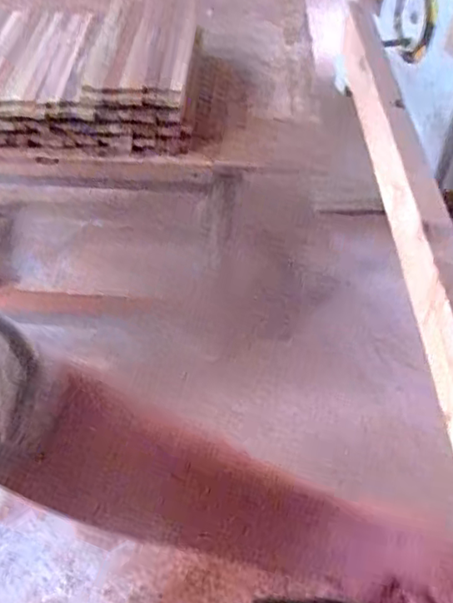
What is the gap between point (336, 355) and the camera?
173.5 cm

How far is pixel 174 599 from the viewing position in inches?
48.32

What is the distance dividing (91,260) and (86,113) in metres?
0.87

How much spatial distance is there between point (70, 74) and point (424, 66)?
1.26m

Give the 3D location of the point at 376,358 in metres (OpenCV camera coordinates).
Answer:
(0.401, 0.152, 1.658)

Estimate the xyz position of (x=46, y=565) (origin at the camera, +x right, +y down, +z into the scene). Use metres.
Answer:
(-0.380, 0.559, 1.260)

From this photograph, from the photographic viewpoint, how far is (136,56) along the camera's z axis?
130.4 cm

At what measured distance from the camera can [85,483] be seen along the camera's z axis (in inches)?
14.90

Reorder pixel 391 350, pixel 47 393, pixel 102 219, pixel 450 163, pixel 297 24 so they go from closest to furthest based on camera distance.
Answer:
pixel 47 393, pixel 297 24, pixel 391 350, pixel 102 219, pixel 450 163

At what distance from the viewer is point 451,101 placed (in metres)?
2.00

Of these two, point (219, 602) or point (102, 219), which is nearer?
point (219, 602)

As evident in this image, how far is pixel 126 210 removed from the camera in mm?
1750

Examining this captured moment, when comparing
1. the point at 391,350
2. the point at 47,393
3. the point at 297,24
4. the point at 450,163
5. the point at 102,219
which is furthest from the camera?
the point at 450,163

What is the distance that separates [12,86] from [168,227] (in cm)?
75.2

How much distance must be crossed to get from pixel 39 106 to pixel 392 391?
110.9 cm

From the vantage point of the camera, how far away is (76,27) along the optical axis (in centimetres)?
109.1

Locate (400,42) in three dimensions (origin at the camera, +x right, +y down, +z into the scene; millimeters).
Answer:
(534, -794, 1947)

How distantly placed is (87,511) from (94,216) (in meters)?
1.47

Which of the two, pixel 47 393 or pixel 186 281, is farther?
pixel 186 281

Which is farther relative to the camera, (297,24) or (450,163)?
(450,163)

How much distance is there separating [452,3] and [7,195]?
4.092 ft

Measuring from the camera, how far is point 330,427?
165.9 centimetres

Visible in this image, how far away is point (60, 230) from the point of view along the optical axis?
5.864ft
